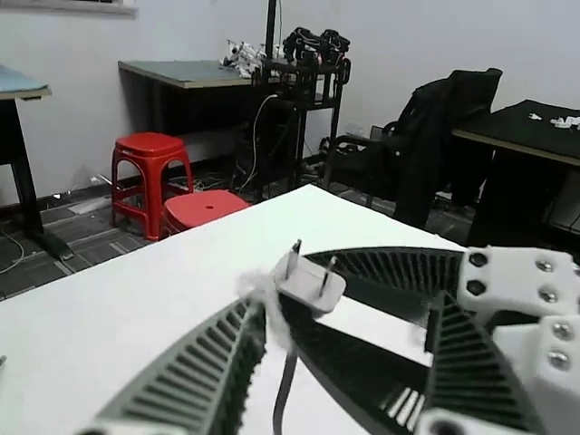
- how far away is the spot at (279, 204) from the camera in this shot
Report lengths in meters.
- Its depth is about 0.584 meters.
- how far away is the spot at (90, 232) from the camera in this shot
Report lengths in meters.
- Its depth is about 1.535 meters.
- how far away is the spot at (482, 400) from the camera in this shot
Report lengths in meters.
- Its depth is about 0.084 meters.
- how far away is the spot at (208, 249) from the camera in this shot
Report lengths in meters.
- Its depth is about 0.483 meters.
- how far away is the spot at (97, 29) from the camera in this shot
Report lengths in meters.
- Its depth is about 1.553 meters.
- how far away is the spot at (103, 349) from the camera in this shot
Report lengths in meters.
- Its depth is about 0.353 meters.
